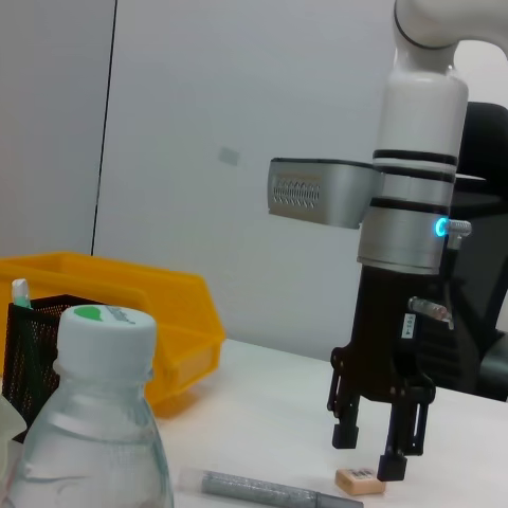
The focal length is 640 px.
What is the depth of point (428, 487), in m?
0.515
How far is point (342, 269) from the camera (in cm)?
88.4
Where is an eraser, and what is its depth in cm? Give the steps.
Position in the image: (360, 483)
Edge pixels: (336, 482), (384, 482)
Span in pixels = 384 − 336 = 48 px
Real span ≈ 3.6 cm
Distance from the camera = focal length × real span ÷ span in pixels = 640 × 3.6 ÷ 48 = 48.0 cm
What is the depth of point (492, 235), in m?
1.617
